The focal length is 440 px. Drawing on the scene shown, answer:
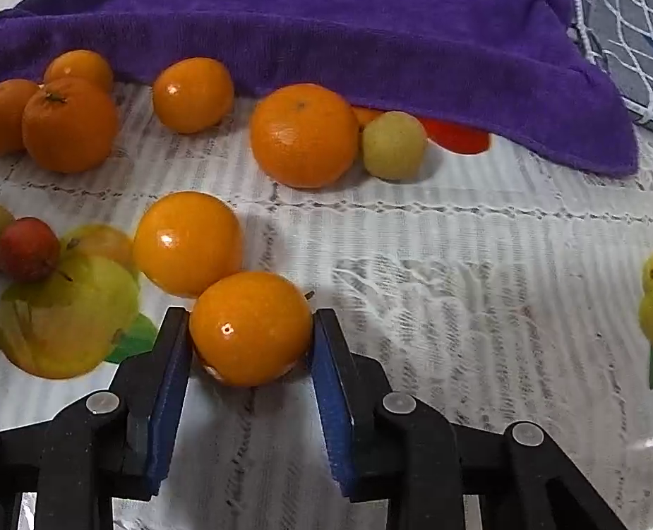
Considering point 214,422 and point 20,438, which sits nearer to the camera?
point 20,438

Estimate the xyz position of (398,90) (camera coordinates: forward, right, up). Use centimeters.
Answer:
(18.7, 3.5, 7.8)

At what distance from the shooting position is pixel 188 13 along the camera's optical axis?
0.168m

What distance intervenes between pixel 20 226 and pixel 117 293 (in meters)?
0.044

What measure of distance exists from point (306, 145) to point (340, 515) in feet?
0.393

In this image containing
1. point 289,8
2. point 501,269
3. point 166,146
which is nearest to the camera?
point 501,269

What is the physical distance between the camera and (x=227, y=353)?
0.104 m

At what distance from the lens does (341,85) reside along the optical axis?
18.8 centimetres

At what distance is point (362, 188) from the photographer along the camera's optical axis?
16.8 centimetres

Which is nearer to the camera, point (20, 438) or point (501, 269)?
point (20, 438)

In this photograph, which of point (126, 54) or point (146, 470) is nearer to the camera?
point (146, 470)

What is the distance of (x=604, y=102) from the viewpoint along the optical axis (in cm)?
16.6

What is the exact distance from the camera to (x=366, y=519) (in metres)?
0.106

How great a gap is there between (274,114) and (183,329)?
85 millimetres

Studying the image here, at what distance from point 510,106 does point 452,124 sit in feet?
0.099

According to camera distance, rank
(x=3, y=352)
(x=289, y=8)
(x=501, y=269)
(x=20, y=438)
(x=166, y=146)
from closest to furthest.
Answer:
(x=20, y=438) < (x=3, y=352) < (x=501, y=269) < (x=166, y=146) < (x=289, y=8)

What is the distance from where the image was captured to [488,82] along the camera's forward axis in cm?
17.6

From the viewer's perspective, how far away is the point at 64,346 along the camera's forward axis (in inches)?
4.74

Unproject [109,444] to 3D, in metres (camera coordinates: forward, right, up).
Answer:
(0.067, -0.038, -0.034)

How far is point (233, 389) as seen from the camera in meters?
0.123

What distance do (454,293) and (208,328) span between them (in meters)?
0.084

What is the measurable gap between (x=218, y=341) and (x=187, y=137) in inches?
4.38

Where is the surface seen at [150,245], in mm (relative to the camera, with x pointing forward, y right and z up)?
(122, -52, 5)
